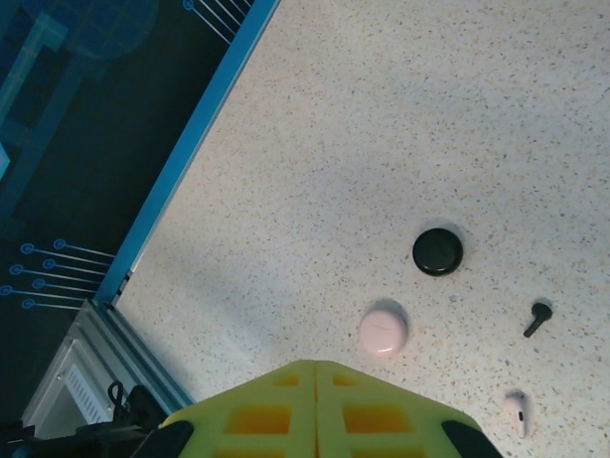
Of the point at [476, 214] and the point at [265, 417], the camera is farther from the point at [476, 214].
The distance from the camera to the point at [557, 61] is 389 mm.
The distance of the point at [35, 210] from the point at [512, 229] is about 631 mm.
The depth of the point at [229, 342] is 505 mm.
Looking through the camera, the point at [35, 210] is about 573 mm away.
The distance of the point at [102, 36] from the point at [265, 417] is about 624 mm.
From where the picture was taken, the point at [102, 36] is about 543 mm away.
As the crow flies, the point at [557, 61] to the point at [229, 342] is 489 mm.
